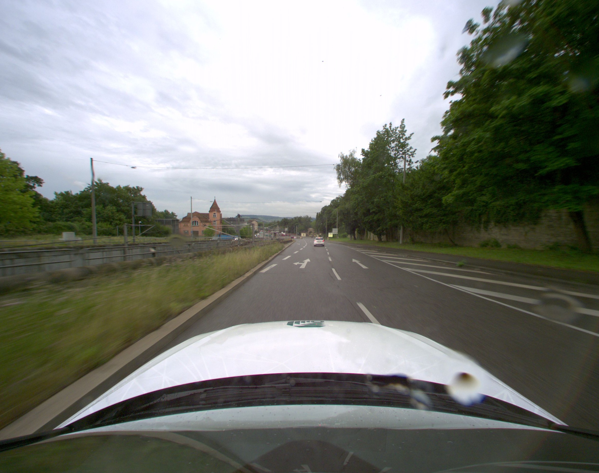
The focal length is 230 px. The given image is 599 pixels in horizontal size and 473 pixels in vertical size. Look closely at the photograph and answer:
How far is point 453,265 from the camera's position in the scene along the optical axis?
1155 cm

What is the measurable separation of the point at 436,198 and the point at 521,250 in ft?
23.5

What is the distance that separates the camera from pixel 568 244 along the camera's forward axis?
12597mm

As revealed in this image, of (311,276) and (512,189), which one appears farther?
(512,189)

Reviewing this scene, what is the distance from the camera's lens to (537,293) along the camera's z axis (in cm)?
584

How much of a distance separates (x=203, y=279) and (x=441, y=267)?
34.4 ft

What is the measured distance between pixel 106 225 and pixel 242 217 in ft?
106

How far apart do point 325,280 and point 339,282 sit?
530 millimetres

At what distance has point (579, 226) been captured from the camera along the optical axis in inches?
433

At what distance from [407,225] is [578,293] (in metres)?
17.6

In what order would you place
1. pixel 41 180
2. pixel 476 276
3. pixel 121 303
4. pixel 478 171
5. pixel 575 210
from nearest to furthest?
pixel 121 303 < pixel 476 276 < pixel 575 210 < pixel 478 171 < pixel 41 180

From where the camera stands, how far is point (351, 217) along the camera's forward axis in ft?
173

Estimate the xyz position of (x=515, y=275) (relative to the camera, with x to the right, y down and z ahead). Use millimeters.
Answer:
(7859, 1394, 8182)

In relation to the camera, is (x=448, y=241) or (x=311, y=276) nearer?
(x=311, y=276)

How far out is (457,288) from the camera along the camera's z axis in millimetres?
6558

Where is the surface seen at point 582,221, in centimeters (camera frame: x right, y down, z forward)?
(1528, -80, 1205)

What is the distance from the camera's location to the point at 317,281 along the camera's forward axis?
787cm

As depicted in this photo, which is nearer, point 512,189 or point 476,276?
point 476,276

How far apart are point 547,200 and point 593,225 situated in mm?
4347

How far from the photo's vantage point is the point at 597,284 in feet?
20.1

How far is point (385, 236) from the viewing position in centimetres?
4087

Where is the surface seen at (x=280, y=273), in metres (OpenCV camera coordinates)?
(-0.84, 1.60, 9.97)

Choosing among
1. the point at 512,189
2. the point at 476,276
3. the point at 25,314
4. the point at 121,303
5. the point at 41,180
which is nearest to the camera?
the point at 25,314
